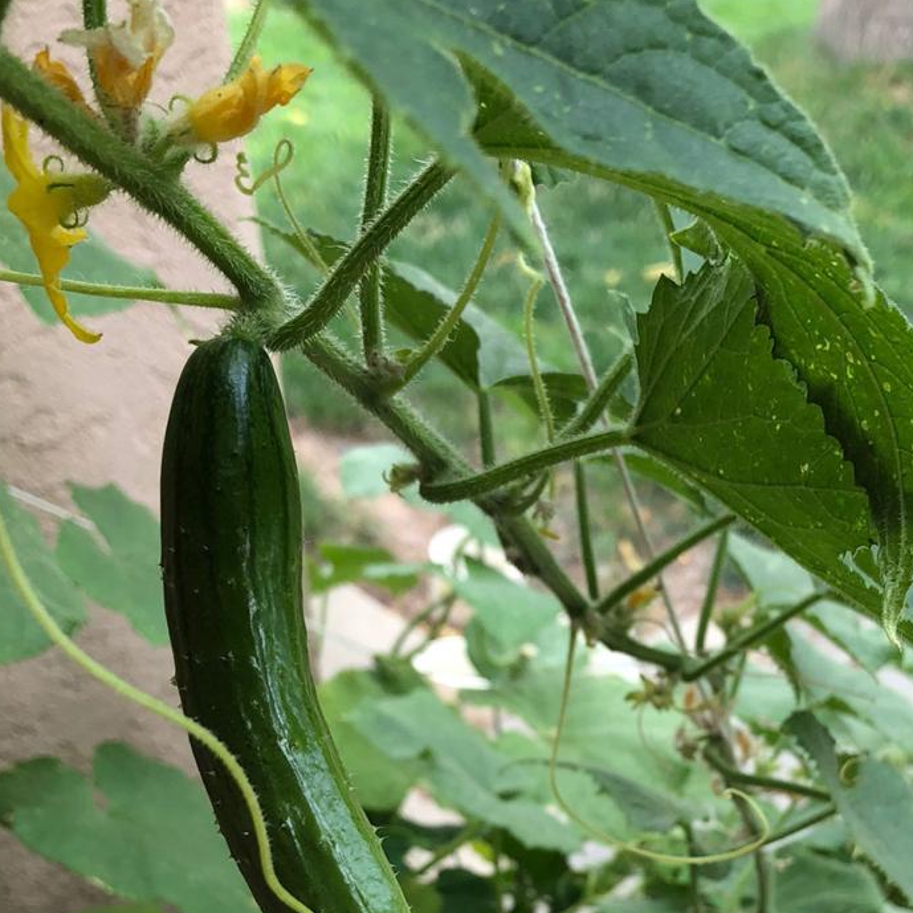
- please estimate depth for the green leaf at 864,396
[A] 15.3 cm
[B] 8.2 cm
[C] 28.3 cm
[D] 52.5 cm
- D
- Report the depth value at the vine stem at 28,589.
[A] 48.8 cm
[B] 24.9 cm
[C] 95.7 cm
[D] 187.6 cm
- A
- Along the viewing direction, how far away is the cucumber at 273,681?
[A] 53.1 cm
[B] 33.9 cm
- A
